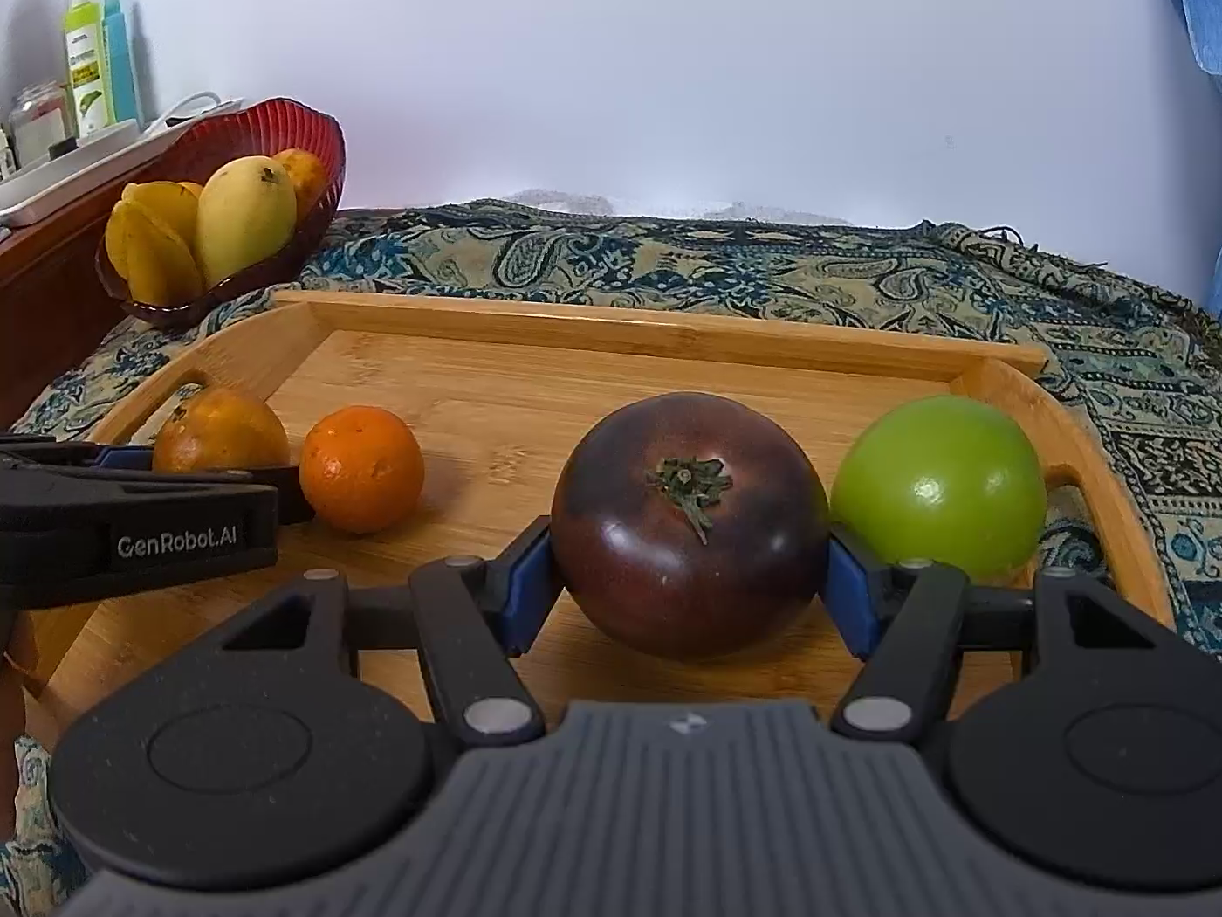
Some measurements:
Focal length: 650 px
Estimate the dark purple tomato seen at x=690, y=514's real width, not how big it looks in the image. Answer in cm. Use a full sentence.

In reality, the dark purple tomato seen at x=690, y=514 is 5.5 centimetres wide.

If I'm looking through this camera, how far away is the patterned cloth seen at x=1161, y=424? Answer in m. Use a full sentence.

The camera sees the patterned cloth seen at x=1161, y=424 at a depth of 0.257 metres.

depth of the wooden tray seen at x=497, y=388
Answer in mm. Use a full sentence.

The distance from the camera to the wooden tray seen at x=497, y=388 is 258 millimetres.

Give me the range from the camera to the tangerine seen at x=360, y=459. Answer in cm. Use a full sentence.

Looking through the camera, the tangerine seen at x=360, y=459 is about 17.6 centimetres away.

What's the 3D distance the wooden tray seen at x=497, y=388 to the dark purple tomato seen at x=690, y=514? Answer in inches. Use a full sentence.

A string stretched from the wooden tray seen at x=497, y=388 to the dark purple tomato seen at x=690, y=514 would measure 6.4 inches.

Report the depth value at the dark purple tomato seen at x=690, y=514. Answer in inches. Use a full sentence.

The z-distance from the camera to the dark purple tomato seen at x=690, y=514 is 4.6 inches.

